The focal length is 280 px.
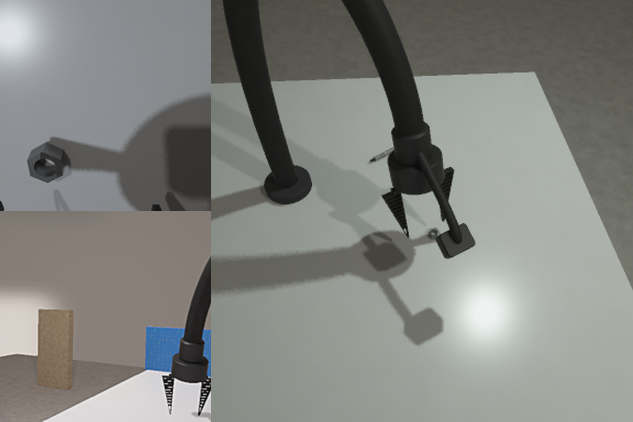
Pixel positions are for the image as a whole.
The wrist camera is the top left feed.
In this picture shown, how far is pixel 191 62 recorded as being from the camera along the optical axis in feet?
0.46

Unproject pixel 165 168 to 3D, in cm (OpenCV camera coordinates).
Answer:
(3.6, 3.8, 16.8)

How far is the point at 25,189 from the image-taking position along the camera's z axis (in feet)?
0.58

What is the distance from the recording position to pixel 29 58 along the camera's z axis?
5.51 inches

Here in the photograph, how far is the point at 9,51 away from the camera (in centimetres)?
13.8

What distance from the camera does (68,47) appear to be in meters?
0.14

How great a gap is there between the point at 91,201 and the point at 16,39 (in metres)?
0.11

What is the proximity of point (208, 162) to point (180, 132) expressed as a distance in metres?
0.03

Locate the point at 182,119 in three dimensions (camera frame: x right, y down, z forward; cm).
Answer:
(4.3, 0.8, 15.3)

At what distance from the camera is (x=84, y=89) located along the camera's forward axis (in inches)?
5.78

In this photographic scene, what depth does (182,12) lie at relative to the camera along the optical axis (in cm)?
13.0

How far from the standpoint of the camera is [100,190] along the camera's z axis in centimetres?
17.6
